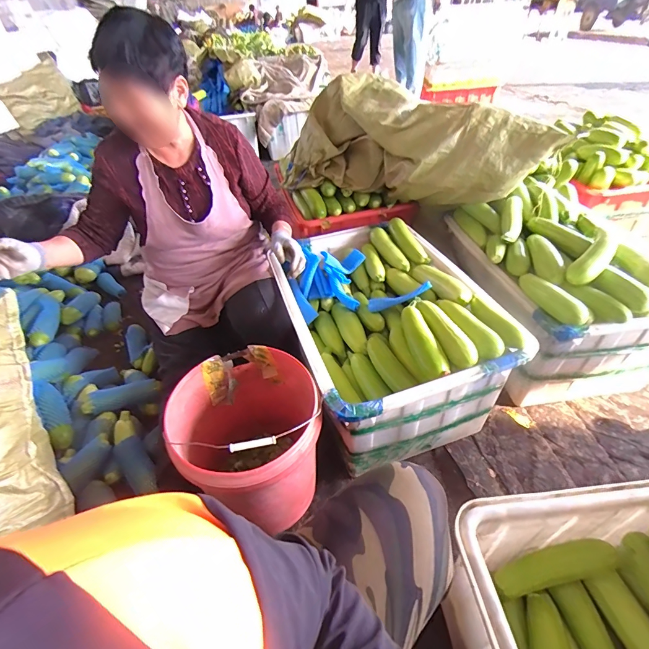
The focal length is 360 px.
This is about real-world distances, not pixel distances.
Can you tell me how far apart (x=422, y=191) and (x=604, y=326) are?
625mm

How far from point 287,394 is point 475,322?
18.90 inches

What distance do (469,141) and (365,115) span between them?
359 millimetres

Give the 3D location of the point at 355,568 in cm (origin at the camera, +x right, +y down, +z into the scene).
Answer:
(3.8, 30.5, 44.7)

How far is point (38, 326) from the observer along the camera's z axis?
1320 mm

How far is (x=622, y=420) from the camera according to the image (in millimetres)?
1007

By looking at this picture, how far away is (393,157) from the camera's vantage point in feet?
3.79

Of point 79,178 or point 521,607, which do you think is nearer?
point 521,607

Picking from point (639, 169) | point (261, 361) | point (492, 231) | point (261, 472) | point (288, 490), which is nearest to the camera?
point (261, 472)

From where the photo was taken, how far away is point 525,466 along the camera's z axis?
0.96 metres

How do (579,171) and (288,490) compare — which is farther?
(579,171)

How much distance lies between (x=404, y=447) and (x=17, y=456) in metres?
0.80

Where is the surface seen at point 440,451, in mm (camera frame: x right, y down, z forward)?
(318, 347, 983)

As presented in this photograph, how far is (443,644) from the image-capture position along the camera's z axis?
2.360ft

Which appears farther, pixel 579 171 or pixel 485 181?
pixel 579 171

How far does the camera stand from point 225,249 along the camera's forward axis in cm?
106.7

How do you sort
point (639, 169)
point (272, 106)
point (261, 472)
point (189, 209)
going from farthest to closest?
point (272, 106)
point (639, 169)
point (189, 209)
point (261, 472)

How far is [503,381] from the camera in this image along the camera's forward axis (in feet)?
2.80

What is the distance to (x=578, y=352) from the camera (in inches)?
36.08

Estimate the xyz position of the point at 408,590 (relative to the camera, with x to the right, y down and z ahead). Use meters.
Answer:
(0.104, 0.329, 0.443)

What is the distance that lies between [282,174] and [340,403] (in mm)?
1215

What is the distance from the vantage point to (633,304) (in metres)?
0.81

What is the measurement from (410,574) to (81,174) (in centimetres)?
259.7
